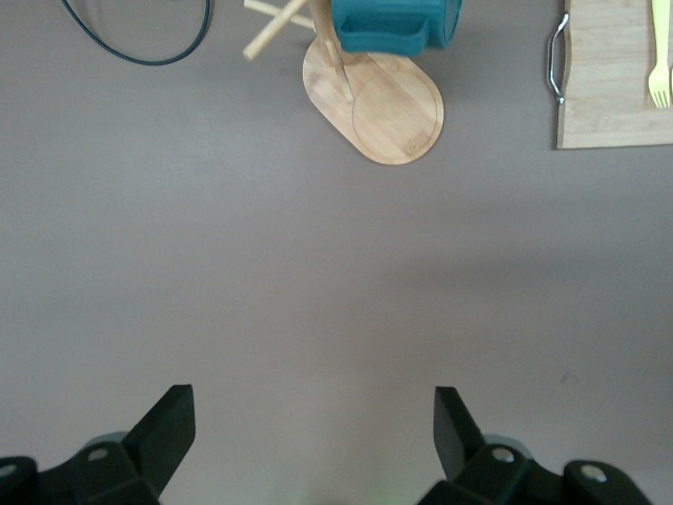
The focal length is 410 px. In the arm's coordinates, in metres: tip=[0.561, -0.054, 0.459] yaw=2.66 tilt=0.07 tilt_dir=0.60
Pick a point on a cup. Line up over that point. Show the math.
Cup: pixel (393, 22)
Spot straight below the gripper: (343, 251)
Offset right in the image: about 0.053 m
Offset up in the image: about 0.227 m
Image right, in the arm's axes = (cos(yaw), sin(yaw)) = (cos(2.66), sin(2.66)) = (-0.886, 0.463)
Image up, in the arm's axes = (-sin(yaw), cos(yaw)) = (-0.463, -0.886)
Move = offset right * image right + offset up * image up = 0.053 * (-0.886, 0.463) + 0.227 * (-0.463, -0.886) = (-0.152, -0.177) m
New position = tip + move = (0.561, -0.054) + (-0.152, -0.177) = (0.409, -0.231) m
Length of the move = sqrt((-0.152)^2 + (-0.177)^2) = 0.233 m
Lined up before the move (within 0.02 m)? 0.233 >= 0.02, so no
